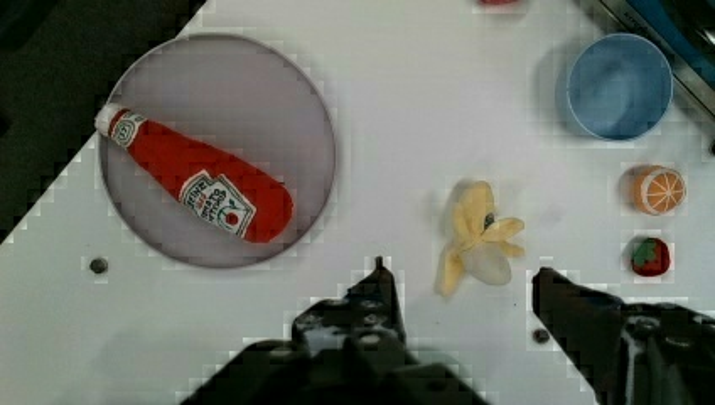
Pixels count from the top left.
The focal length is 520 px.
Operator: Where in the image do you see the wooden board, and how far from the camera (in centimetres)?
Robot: I can't find the wooden board in this picture.
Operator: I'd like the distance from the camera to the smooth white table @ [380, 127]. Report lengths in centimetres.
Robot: approximately 54.5cm
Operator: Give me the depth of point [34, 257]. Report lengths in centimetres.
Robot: approximately 53.9cm
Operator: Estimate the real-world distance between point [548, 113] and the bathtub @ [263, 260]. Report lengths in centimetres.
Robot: The camera can't see the bathtub from here.
